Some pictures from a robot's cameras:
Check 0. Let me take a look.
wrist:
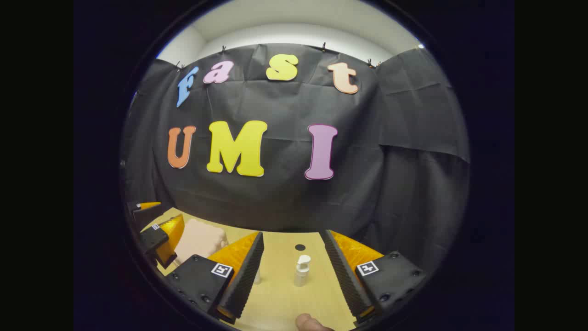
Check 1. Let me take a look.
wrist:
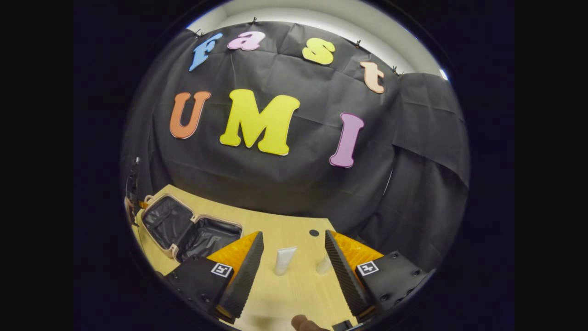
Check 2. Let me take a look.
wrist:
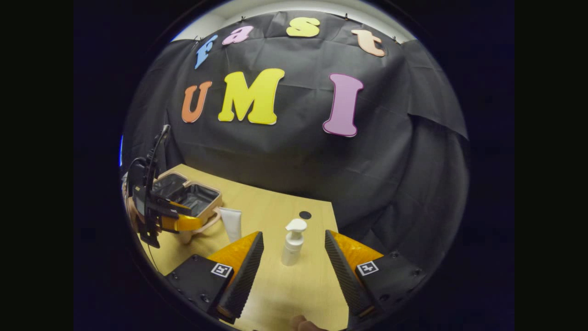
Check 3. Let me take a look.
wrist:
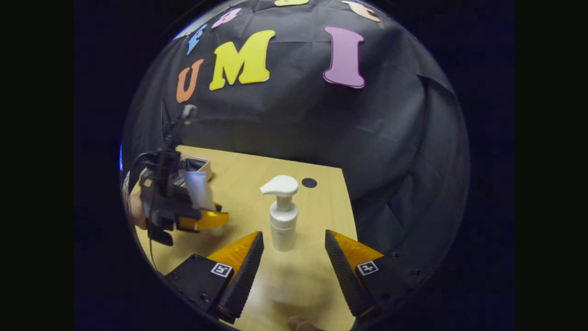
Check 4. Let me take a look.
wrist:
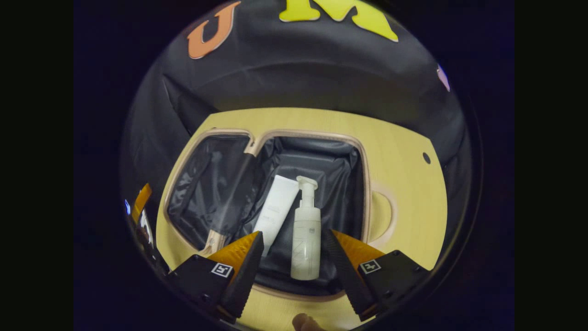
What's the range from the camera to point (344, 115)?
about 44.0 centimeters

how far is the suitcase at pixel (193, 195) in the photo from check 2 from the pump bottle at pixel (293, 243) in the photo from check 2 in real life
about 50.8 centimeters

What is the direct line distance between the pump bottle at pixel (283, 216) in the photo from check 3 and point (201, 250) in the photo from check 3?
about 25.5 centimeters

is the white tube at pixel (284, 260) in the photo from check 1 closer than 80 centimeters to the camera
yes

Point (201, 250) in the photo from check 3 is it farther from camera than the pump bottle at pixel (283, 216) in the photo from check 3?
yes

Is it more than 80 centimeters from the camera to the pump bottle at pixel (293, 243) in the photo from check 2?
no

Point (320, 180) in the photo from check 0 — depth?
about 79.7 centimeters

